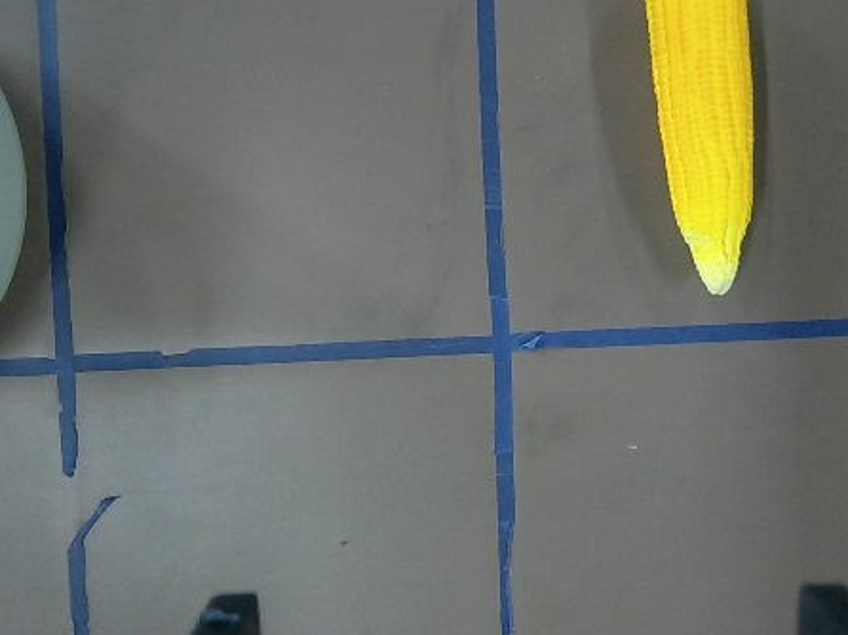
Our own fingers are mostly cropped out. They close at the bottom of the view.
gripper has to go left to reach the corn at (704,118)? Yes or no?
no

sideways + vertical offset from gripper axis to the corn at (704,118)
right 4 in, up 5 in

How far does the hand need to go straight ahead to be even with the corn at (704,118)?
12 in

